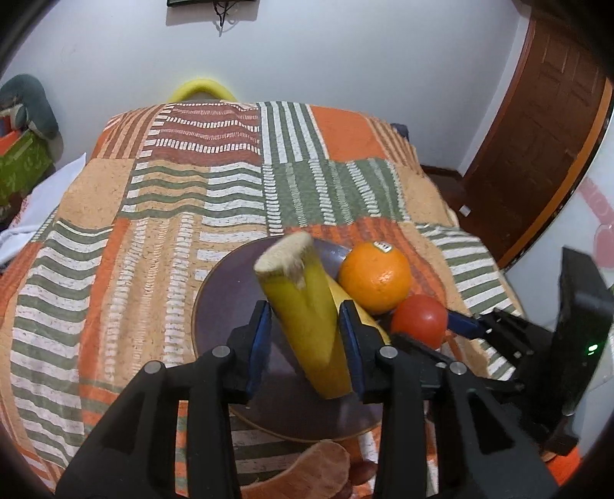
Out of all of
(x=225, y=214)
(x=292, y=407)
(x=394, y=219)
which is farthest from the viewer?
(x=394, y=219)

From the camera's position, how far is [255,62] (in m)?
0.83

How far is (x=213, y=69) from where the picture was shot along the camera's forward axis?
0.79 m

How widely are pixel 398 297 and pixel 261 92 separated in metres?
1.16

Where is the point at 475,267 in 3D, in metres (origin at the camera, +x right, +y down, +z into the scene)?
(0.244, 0.029, 0.281)

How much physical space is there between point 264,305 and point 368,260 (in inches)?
4.48

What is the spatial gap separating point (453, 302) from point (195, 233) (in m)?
0.30

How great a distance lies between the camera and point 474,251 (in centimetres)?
30.2

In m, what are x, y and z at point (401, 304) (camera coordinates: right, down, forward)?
(0.076, 0.046, 0.176)

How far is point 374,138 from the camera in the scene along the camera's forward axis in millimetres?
407

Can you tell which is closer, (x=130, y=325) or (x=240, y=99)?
(x=130, y=325)

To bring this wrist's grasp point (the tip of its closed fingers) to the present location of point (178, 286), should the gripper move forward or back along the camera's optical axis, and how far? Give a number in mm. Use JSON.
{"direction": "forward", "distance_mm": 55}

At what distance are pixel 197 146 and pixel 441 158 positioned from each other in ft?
6.44

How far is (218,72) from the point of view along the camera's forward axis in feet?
2.68

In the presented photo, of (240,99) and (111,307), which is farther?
(240,99)

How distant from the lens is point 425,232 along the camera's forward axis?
32.2 centimetres

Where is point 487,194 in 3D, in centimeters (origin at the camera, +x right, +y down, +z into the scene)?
(151.1, -44.5, 153.6)

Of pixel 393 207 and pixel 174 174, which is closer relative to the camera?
pixel 174 174

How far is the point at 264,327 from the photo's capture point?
97 mm

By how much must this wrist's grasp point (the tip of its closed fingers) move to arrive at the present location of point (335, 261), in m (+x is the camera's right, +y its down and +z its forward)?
(0.027, -0.021, 0.101)

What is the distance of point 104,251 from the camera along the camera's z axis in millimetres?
180

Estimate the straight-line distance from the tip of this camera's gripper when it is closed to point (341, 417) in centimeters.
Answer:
9.1

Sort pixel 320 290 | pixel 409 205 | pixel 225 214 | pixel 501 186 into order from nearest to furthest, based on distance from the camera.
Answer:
1. pixel 320 290
2. pixel 225 214
3. pixel 409 205
4. pixel 501 186

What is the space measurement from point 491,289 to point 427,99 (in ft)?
4.84

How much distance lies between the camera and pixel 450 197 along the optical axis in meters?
1.58

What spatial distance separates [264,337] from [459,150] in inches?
87.39

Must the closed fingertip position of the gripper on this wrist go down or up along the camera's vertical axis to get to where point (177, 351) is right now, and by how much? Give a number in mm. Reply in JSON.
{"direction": "down", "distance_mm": 44}
